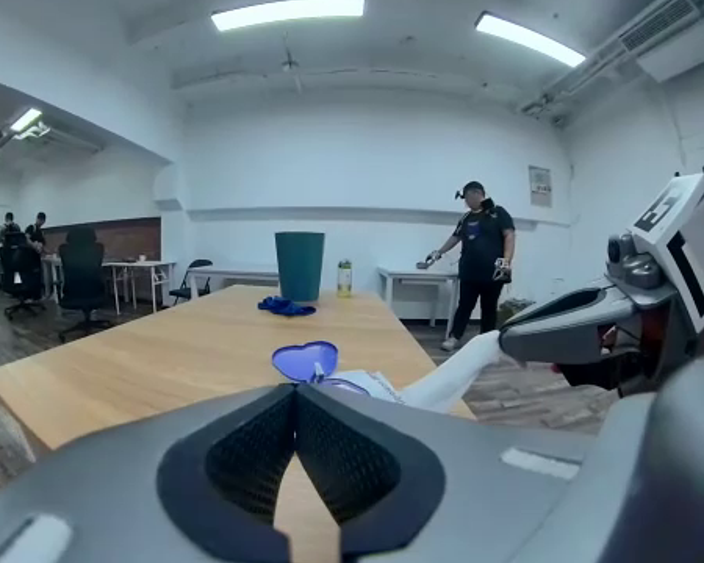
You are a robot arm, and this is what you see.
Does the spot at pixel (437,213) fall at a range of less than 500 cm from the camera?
yes
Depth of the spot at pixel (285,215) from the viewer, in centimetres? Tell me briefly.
278 cm or so.
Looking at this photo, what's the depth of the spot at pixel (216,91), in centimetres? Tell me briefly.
It's about 221 cm away.
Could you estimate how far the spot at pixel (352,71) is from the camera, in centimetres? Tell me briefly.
Around 218 cm.
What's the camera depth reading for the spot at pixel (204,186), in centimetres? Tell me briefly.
256 cm from the camera.
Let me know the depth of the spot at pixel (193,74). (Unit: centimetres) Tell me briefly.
Maybe 191 cm.
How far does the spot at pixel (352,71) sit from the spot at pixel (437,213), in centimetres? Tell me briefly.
Straight line: 198 cm.
